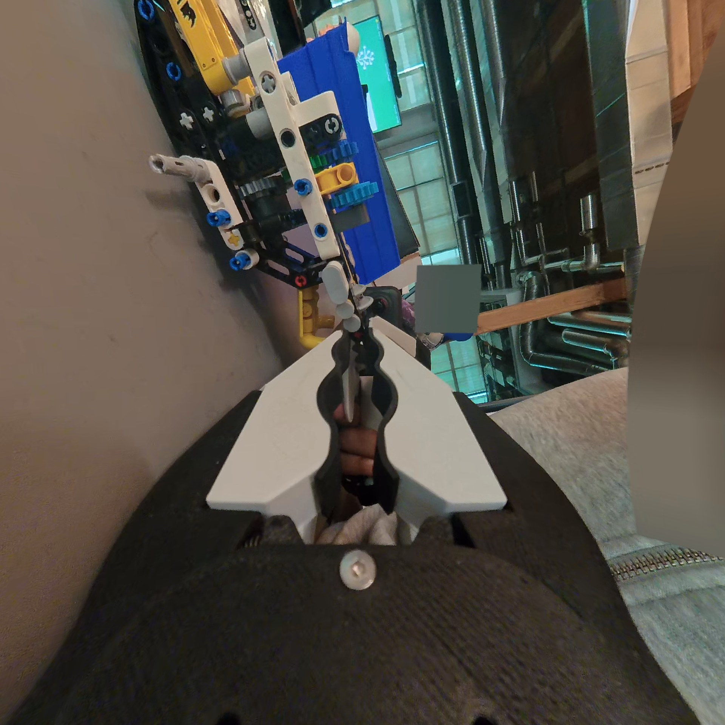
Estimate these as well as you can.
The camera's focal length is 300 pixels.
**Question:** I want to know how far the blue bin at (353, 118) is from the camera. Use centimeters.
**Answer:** 37.6cm

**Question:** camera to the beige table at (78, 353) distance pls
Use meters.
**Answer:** 0.064m

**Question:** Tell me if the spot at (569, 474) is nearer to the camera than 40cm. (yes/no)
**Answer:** yes

